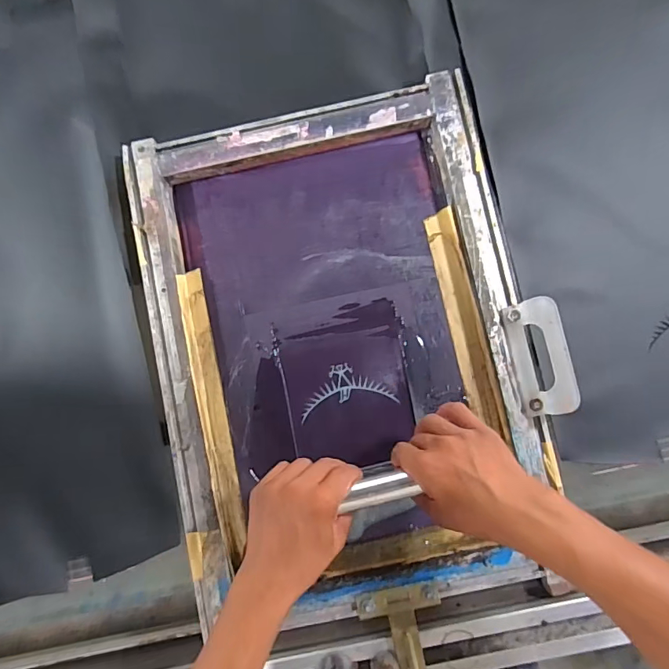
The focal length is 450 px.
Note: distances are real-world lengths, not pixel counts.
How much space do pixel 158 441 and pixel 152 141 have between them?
13.64 inches

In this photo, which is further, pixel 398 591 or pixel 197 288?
pixel 197 288

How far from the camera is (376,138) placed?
0.540 meters

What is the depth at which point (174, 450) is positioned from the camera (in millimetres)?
486

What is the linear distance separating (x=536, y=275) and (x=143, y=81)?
0.526 m

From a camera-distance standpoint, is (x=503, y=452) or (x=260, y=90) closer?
(x=503, y=452)

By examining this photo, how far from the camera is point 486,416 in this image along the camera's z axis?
50.1 cm

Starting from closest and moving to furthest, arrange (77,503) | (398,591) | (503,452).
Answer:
(503,452) < (398,591) < (77,503)

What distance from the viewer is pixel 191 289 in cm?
53.4

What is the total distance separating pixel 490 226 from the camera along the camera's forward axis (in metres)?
0.506

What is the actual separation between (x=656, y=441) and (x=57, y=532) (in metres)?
0.677

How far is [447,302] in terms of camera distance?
0.520m

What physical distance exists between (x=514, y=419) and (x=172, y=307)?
0.393 metres

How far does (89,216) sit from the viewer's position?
21.67 inches

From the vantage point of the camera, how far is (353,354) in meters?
0.519

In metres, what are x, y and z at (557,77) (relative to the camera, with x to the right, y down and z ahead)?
(0.259, -0.298, 0.542)

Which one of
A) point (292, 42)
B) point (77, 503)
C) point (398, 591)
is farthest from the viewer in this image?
point (292, 42)

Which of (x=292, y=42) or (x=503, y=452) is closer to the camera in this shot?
(x=503, y=452)

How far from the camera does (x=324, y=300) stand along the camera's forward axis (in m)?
0.528

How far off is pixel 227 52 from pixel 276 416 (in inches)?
17.39

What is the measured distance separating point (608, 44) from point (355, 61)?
29.1 centimetres

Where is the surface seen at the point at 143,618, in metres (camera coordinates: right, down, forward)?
(-0.215, 0.321, 0.495)

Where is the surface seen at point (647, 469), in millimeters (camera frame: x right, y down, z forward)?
(342, 148, 488)
